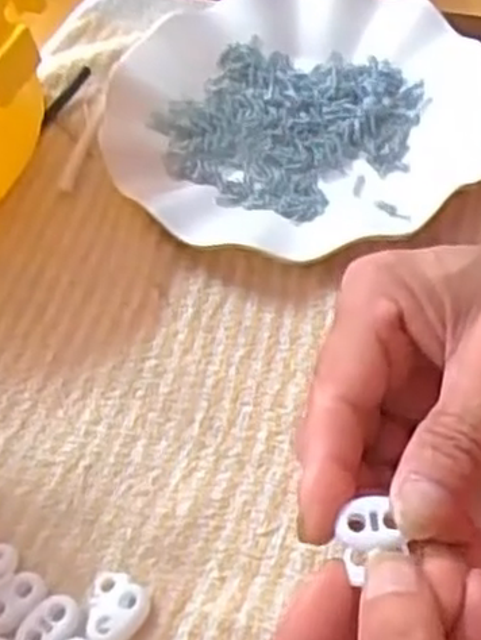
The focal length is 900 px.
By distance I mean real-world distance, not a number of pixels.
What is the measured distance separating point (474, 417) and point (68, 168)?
0.852ft

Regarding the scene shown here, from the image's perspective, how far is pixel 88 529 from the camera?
33.9 cm

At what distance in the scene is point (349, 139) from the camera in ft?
1.38

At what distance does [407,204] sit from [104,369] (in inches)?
5.70

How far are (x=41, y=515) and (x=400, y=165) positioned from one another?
0.700 ft

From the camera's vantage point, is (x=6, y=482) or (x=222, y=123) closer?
(x=6, y=482)

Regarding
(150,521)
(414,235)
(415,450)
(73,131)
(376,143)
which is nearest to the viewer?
(415,450)

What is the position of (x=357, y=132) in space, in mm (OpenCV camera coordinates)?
(56, -89, 420)

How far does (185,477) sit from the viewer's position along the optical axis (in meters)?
0.34

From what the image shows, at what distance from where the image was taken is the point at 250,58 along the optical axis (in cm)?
45.6

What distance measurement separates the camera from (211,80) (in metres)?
0.45

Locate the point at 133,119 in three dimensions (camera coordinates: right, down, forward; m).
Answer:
(-0.052, -0.097, 0.432)

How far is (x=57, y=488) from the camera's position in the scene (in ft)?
1.15

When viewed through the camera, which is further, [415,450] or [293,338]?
[293,338]

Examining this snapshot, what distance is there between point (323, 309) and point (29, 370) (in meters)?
0.12

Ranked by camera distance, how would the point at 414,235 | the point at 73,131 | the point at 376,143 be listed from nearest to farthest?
the point at 414,235 < the point at 376,143 < the point at 73,131

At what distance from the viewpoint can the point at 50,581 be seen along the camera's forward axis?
33.1 cm

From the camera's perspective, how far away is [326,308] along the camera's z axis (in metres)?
0.38

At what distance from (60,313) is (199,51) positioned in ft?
0.52

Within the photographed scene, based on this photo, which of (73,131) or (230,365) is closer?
(230,365)

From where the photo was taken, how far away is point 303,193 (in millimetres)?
405

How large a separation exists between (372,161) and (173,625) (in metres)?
0.22

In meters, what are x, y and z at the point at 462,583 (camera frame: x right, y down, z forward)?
(0.062, 0.073, 0.255)
